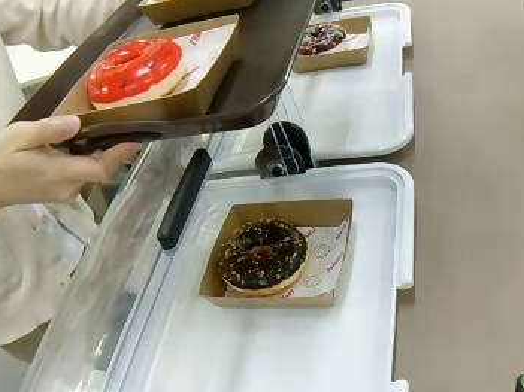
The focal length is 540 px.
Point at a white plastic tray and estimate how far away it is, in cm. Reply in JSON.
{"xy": [356, 111], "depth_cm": 73.3}
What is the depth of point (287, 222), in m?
0.594
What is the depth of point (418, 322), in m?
0.488
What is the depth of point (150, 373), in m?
0.508
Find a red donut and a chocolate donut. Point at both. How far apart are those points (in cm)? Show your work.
Red donut: pixel (136, 72), depth ≈ 42.2 cm
Chocolate donut: pixel (260, 263), depth ≈ 54.1 cm
Gap in the image plane ≈ 18.9 cm
Depth gap = 54.1 - 42.2 = 11.9 cm
Straight-line distance = √(gap in the image plane² + depth gap²) = √(18.9² + 11.9²) = 22.3 cm
